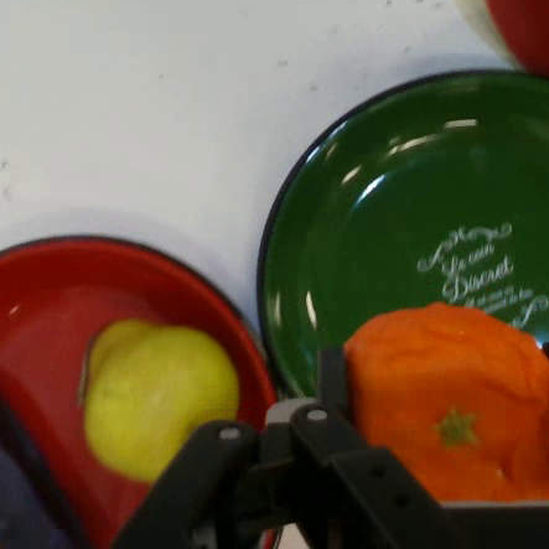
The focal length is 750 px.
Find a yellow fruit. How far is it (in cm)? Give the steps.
Pixel: (159, 394)
Endpoints: (86, 438), (215, 340)
Size in pixels = √((215 − 86)² + (438 − 340)²) = 162 px
Real size ≈ 7.7 cm
Distance from the camera = focal length × real size ÷ size in pixels = 750 × 7.7 ÷ 162 = 35.6 cm
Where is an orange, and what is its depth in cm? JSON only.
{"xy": [456, 400], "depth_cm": 15.6}
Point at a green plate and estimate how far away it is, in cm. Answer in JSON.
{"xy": [407, 241], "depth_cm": 41.2}
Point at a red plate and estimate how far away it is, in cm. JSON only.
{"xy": [10, 325], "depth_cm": 44.3}
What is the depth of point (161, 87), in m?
0.461
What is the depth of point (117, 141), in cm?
45.9
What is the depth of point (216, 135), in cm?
44.8
